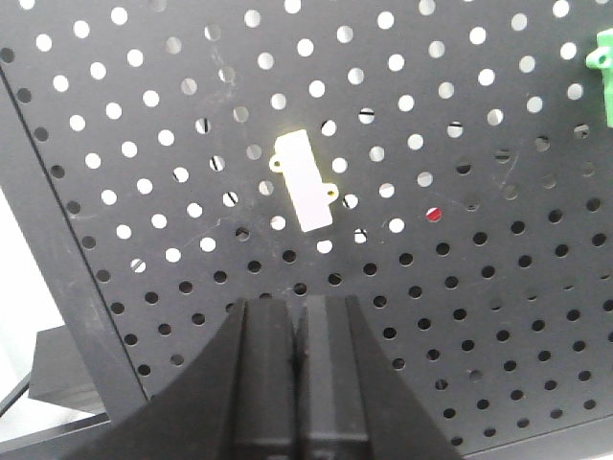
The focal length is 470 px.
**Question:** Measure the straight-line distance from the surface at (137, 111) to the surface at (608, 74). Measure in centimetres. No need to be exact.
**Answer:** 18 centimetres

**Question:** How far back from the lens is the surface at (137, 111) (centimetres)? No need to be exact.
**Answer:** 18 centimetres

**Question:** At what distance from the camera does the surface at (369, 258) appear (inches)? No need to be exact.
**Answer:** 8 inches

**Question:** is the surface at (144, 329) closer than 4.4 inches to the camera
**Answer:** no

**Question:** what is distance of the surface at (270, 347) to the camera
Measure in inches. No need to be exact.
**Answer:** 4 inches

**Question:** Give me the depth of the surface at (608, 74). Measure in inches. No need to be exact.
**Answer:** 7 inches

